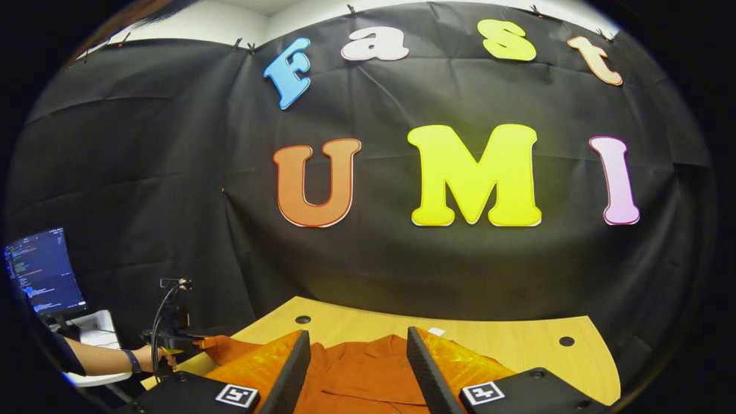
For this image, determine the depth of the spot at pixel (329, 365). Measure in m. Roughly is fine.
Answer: Roughly 0.46 meters.
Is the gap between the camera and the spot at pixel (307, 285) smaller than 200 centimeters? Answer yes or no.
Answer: yes
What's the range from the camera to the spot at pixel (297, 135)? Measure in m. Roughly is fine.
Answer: Maybe 0.77 meters.
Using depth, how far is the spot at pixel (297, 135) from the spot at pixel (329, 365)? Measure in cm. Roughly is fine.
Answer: It's about 80 centimeters.
